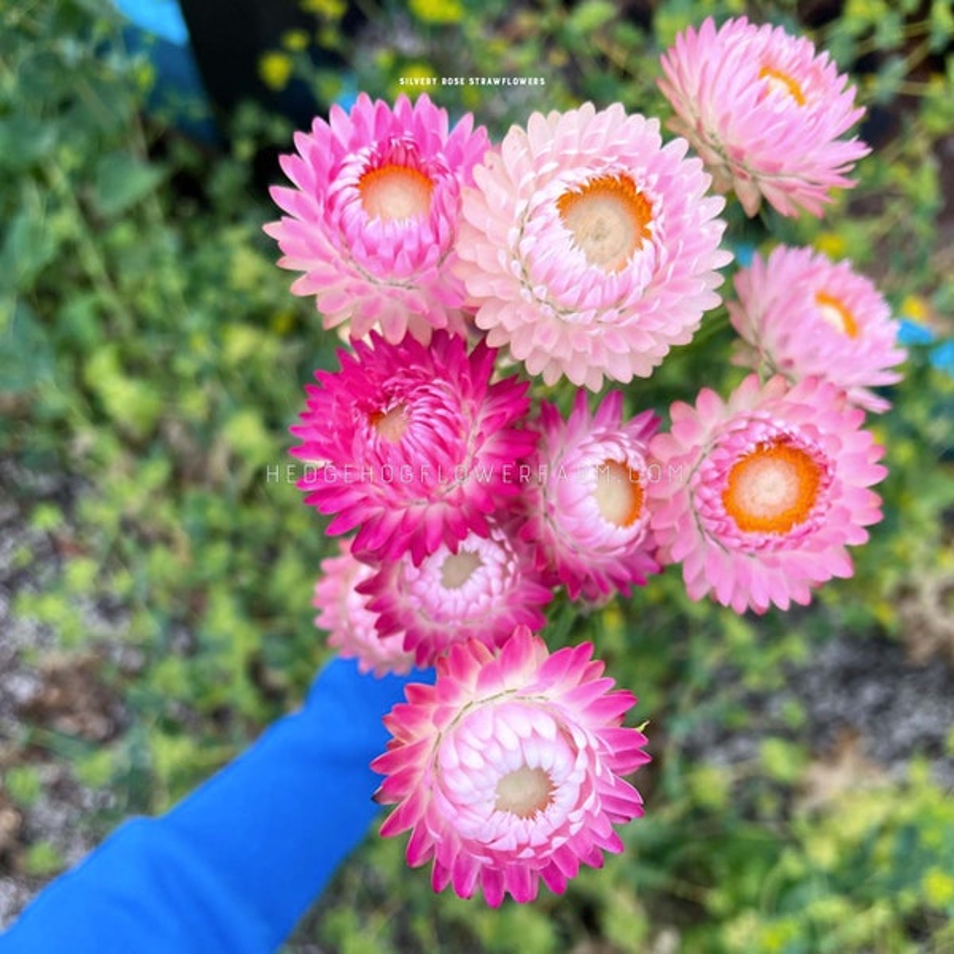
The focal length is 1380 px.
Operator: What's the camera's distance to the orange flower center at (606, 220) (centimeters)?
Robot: 28.3 cm
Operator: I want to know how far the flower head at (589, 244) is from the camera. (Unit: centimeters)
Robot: 28.1 cm
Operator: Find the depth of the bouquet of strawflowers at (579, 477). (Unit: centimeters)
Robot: 29.1 cm
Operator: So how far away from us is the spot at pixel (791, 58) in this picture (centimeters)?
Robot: 30.1 cm
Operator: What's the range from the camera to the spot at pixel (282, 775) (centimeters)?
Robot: 41.6 cm
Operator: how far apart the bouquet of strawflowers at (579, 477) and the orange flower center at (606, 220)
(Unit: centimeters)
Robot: 5.4 cm
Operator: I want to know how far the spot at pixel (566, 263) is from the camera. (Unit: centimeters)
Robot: 27.7 cm
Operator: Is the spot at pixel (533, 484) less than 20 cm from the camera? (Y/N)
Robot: N
